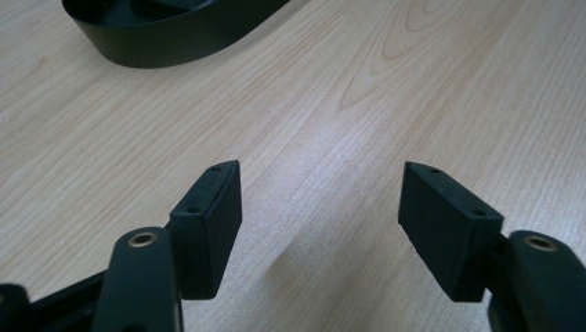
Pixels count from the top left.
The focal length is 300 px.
(1) How much is the distance from the tray @ (166, 33) to pixel (42, 24)? Tell me briefly.
Solution: Between the tray @ (166, 33) and pixel (42, 24), the distance is 16.6 cm.
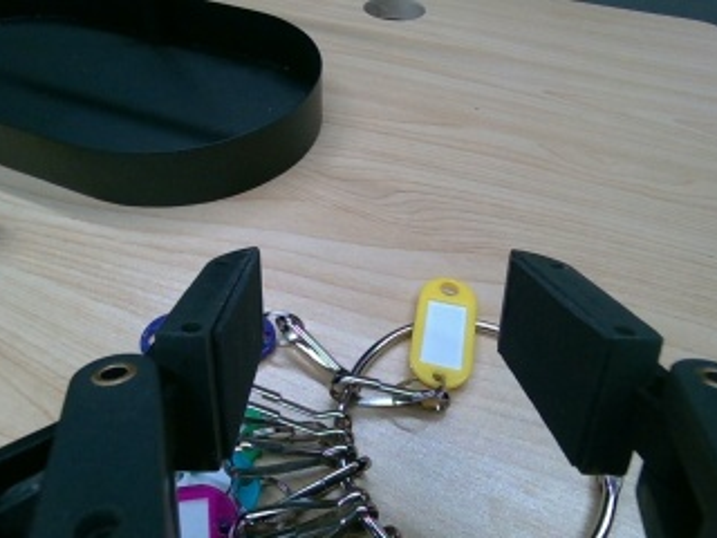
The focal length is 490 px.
(2) How much is the distance from the yellow tag @ (444, 330) to pixel (713, 382)? Tell me briefly.
Solution: Between the yellow tag @ (444, 330) and pixel (713, 382), the distance is 10.7 cm.
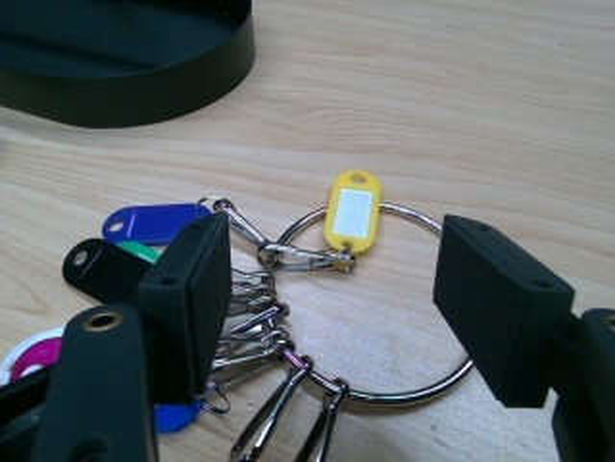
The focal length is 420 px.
(3) How much is the distance from pixel (281, 83) to pixel (196, 378)? Tell me briefly.
Solution: Between pixel (281, 83) and pixel (196, 378), the distance is 21.5 cm.
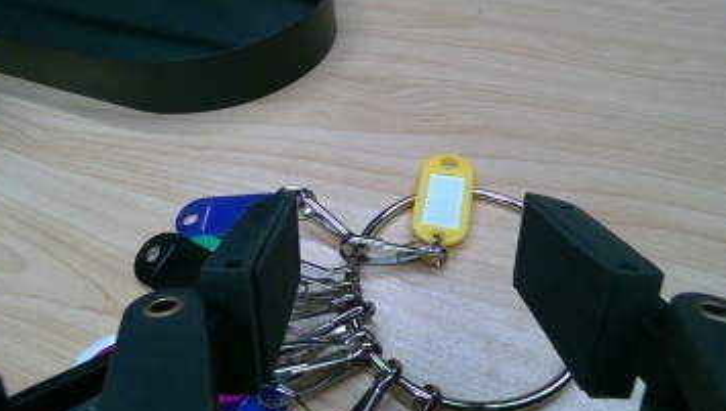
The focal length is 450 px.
(4) How much is the distance from pixel (17, 90) to pixel (438, 295)? Tell me briefly.
Solution: Between pixel (17, 90) and pixel (438, 295), the distance is 25.9 cm.
